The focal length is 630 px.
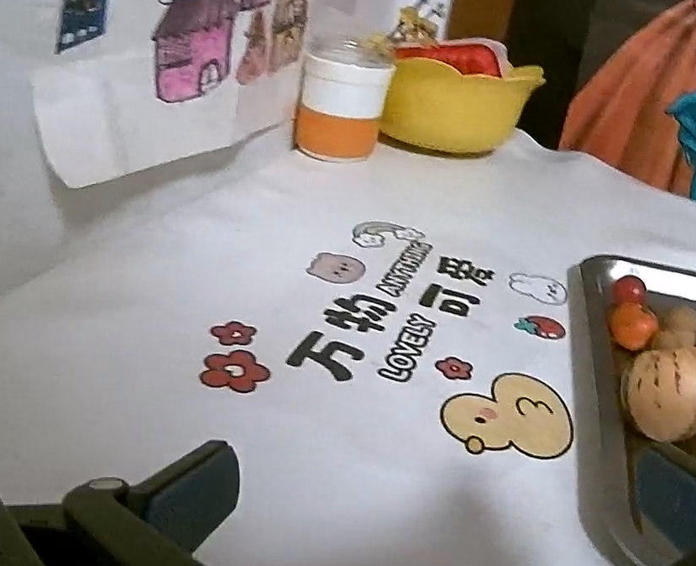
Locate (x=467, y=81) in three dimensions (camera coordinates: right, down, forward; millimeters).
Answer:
(110, -193, 565)

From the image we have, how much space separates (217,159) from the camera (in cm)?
46.1

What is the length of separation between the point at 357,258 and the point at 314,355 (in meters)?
0.12

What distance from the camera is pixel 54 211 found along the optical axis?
32.1 cm

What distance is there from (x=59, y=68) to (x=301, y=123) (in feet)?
0.99

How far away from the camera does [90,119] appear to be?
0.32m

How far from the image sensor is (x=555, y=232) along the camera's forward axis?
1.616 feet

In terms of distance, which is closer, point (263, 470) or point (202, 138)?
point (263, 470)

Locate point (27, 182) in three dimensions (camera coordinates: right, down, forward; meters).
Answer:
(-0.171, -0.052, 0.295)

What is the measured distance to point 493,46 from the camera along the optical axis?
0.58m

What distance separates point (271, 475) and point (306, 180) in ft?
1.10

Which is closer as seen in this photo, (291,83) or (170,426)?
(170,426)

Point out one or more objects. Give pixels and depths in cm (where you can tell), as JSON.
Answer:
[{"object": "striped tan melon", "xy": [672, 395], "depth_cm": 24.0}, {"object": "small tomato", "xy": [631, 290]}, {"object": "white printed cloth", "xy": [264, 319], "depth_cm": 31.6}, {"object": "white-and-orange cup", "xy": [344, 109], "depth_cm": 54.5}, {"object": "metal tray", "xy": [600, 495], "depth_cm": 21.7}, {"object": "yellow bowl", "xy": [457, 109], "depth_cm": 59.1}]

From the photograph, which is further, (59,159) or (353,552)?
(59,159)

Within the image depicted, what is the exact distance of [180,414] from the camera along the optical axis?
24.2 centimetres

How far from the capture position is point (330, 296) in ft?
1.14

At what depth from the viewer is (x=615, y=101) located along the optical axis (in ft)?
2.98

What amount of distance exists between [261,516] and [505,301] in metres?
0.22
